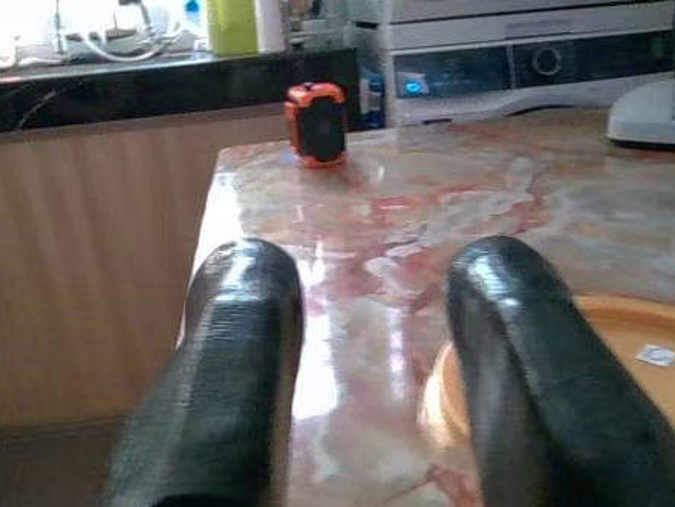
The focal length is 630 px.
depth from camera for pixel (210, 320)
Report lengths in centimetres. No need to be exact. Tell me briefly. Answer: The depth of pixel (210, 320) is 8 cm.
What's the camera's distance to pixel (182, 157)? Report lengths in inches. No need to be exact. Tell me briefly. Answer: From the viewpoint of this photo, pixel (182, 157) is 44 in away.
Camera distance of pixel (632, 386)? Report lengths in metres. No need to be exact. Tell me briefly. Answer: Looking through the camera, pixel (632, 386) is about 0.07 m away.
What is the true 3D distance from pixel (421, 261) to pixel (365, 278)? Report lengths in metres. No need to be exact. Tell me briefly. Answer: The vector from pixel (421, 261) to pixel (365, 278) has a length of 0.05 m.
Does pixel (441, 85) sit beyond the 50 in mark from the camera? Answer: no
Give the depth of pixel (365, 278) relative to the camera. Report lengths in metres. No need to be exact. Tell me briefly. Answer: The distance between the lens and pixel (365, 278) is 0.43 m.
